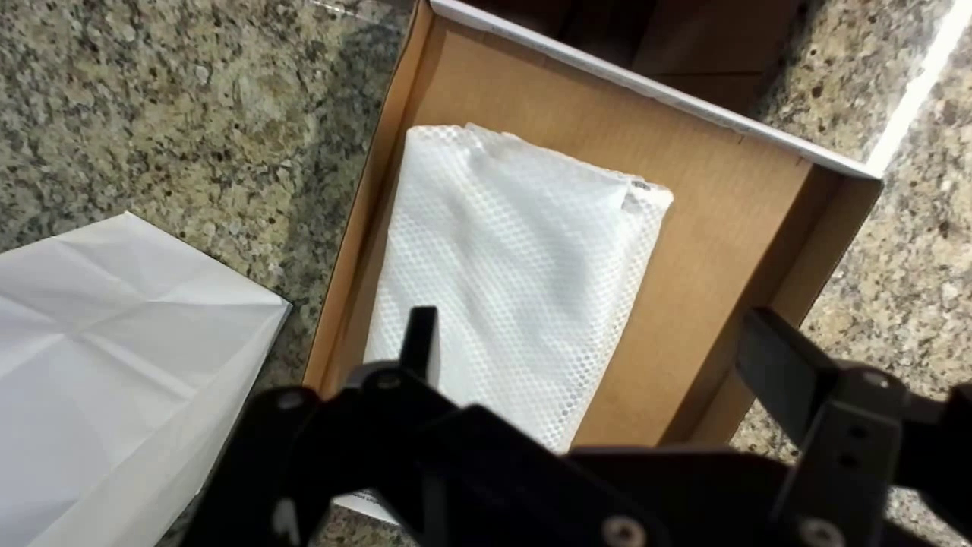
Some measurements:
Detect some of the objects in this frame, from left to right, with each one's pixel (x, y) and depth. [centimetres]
- white paper box: [130, 355], 32.2 cm
- white bubble wrap bag: [532, 260], 38.0 cm
- brown cardboard box: [726, 53], 40.2 cm
- brown cardboard box: [762, 217], 40.9 cm

